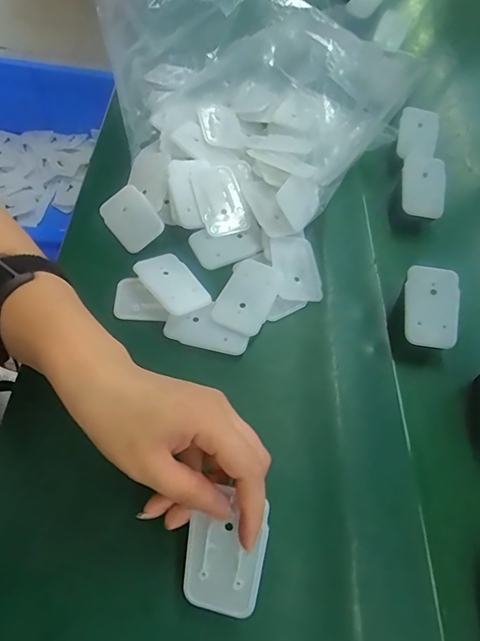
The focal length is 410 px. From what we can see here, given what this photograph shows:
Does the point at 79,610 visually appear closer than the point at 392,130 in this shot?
Yes

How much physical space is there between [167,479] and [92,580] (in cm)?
10.1

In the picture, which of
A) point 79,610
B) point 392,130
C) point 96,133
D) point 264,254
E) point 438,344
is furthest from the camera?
point 96,133

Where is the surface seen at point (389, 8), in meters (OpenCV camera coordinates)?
(0.206, -0.429, 0.563)

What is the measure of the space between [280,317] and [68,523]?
0.714 ft

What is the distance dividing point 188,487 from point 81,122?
748 millimetres

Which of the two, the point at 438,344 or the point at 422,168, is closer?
the point at 438,344

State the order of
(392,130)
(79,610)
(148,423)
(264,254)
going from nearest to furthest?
1. (148,423)
2. (79,610)
3. (264,254)
4. (392,130)

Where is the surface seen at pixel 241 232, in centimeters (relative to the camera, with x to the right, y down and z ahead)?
(0.2, -8.2, 38.5)

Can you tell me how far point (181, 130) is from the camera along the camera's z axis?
0.408 meters

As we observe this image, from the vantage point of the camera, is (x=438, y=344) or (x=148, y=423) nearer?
(x=148, y=423)

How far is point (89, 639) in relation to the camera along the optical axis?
24.0 cm

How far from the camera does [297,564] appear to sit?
266 mm

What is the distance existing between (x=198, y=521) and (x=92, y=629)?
90mm

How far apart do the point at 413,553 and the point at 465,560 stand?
0.033 m

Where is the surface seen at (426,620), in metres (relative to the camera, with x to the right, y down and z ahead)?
(0.124, 0.199, 0.273)

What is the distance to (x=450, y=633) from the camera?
0.259 metres

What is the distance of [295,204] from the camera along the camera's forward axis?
1.268 feet

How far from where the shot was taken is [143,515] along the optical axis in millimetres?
241

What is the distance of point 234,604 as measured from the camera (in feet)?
0.763

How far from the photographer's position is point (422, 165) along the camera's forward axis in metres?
0.402

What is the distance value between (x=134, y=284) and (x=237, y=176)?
147mm

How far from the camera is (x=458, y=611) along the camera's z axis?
0.264m
